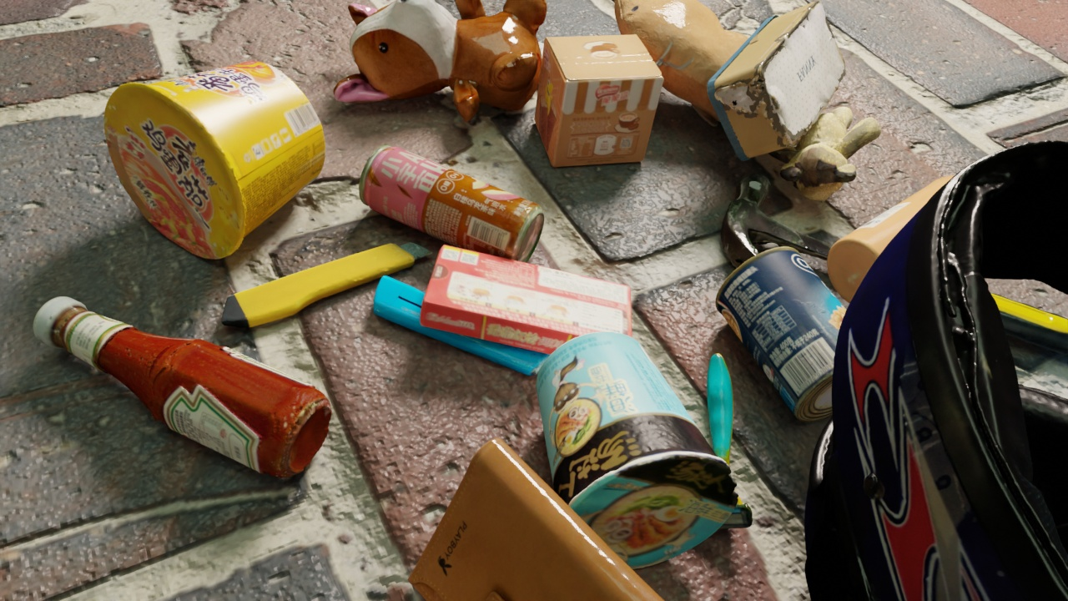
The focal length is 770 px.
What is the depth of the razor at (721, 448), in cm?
52.3
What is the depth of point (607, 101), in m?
0.68
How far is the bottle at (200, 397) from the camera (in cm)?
49.5
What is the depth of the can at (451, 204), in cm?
62.9
